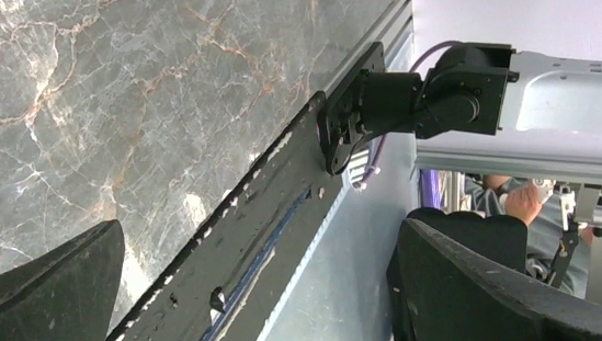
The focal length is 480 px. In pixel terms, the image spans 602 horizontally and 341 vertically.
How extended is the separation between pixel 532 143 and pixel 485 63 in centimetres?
43.0

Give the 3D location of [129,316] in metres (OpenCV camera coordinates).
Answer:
(-0.087, 0.074, 0.233)

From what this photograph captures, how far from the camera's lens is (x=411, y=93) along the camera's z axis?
0.469 meters

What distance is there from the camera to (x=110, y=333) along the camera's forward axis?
221 mm

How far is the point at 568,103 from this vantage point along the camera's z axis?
0.414 metres

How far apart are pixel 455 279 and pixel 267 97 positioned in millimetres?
255

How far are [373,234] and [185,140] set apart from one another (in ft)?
1.402

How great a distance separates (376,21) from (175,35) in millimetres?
391

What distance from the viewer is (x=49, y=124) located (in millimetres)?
180

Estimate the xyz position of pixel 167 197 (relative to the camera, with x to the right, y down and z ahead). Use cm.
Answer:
(-7.2, 1.5, 24.9)

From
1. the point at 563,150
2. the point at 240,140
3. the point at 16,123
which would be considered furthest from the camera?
the point at 563,150

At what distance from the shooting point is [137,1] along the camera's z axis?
0.709 ft

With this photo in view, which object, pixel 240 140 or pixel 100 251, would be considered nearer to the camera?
pixel 100 251

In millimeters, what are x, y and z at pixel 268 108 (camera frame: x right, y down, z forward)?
(-25, -45, 344)

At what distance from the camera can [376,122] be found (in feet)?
1.606

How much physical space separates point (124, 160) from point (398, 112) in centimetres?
31.7

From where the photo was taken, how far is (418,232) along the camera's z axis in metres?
0.132

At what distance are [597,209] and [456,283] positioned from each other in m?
1.042

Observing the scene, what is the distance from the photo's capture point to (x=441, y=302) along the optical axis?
0.114 m

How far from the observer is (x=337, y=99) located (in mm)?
448

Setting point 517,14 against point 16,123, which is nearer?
point 16,123

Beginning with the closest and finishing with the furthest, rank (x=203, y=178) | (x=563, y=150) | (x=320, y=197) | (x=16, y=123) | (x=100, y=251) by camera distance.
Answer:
(x=100, y=251), (x=16, y=123), (x=203, y=178), (x=320, y=197), (x=563, y=150)

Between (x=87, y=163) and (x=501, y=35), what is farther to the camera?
(x=501, y=35)
